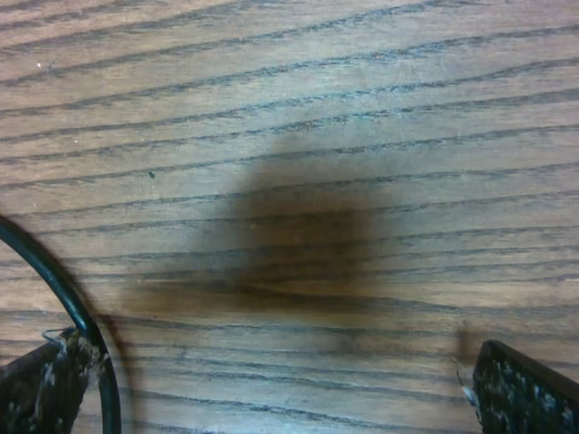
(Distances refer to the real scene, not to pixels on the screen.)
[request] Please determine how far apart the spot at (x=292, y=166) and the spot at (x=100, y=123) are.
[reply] My estimate is 58 millimetres.
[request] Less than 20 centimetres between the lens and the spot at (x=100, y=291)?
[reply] Yes
